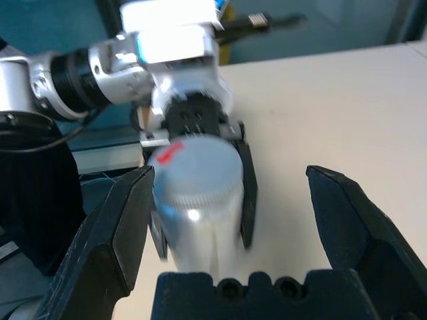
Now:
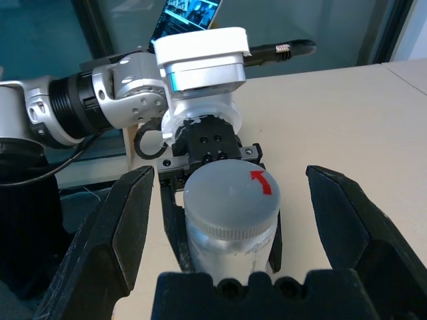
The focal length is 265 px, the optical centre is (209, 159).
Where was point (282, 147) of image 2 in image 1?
[291, 131]
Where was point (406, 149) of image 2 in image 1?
[424, 134]
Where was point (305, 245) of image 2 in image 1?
[307, 228]
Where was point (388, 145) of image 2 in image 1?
[404, 130]
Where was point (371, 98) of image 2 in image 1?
[390, 82]
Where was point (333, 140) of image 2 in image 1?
[345, 125]
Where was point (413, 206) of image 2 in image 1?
[426, 193]
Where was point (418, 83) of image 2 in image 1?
out of view
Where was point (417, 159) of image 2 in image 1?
out of view
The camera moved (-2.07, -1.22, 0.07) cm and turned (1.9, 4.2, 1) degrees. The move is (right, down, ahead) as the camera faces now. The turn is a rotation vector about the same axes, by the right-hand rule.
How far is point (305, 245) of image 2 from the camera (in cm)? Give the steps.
Match in image 1: (307, 228)
Lens distortion: small
Corrected for the turn = (307, 228) rotated by (-1.9, -4.2, -1) degrees = (287, 234)
Parallax in x = 287 - 305 = -18 px
Pixels from centre = 287 - 209 = 78 px
Depth = (focal length * move right - pixels from centre * move ahead) / parallax = (265 * (-2.07) - 78 * 0.07) / (-18) = (-548.55 - 5.46) / (-18) = -554.01 / (-18) = 30.8 cm
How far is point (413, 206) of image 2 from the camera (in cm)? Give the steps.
Match in image 1: (426, 193)
Lens distortion: too large to triangulate
Estimated depth ~ 32.9 cm
